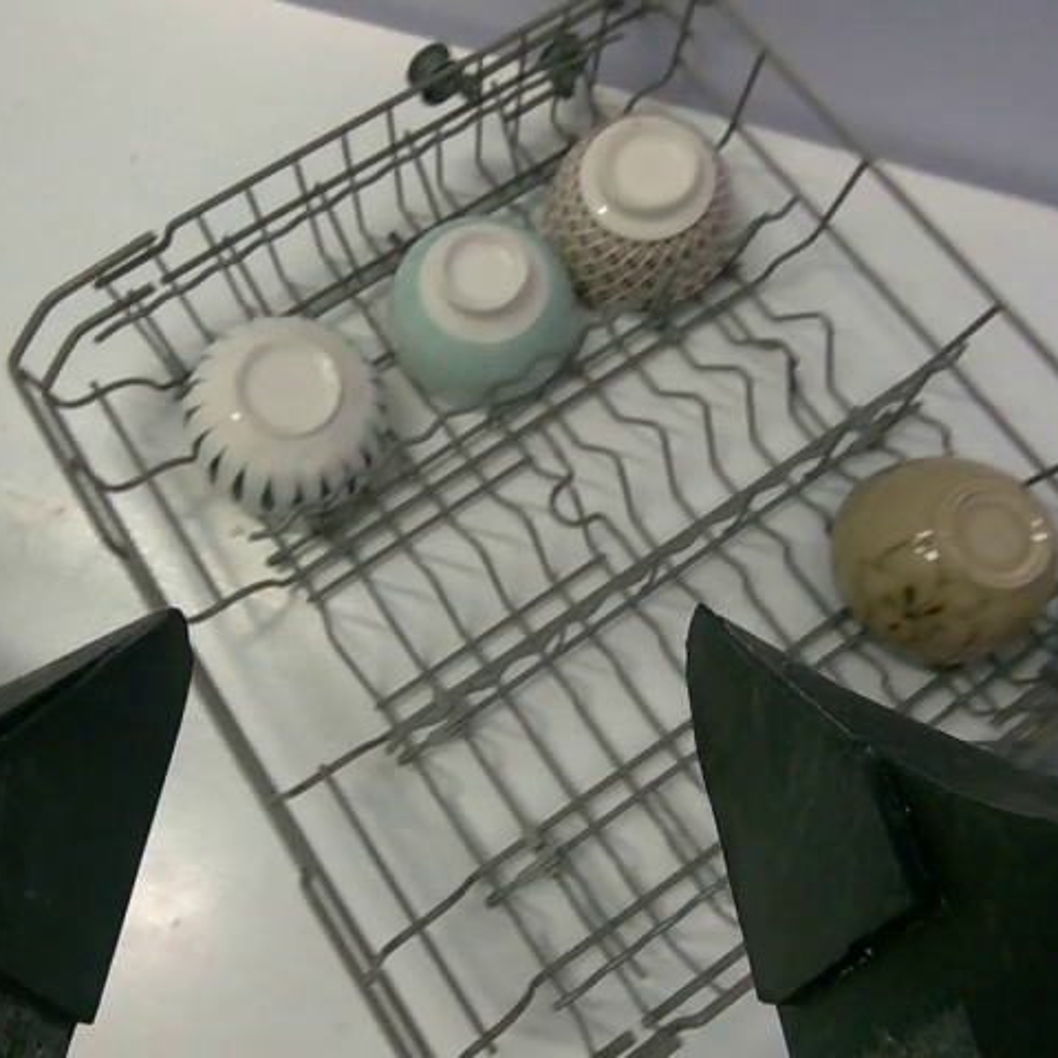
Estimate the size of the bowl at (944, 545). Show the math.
Physical size: about 10.0 cm
Edges: (901, 467), (992, 648)
Apparent size = sqrt((992 - 901)^2 + (648 - 467)^2) = 203 px
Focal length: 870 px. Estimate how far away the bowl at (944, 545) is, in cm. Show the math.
Distance = focal length * physical size / apparent size = 870 * 10.0 / 203 = 42.9 cm
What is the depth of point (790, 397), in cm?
50.4
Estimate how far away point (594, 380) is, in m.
0.513
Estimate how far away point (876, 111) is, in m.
0.527
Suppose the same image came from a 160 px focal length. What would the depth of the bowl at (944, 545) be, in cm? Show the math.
Distance = focal length * physical size / apparent size = 160 * 10.0 / 203 = 7.9 cm
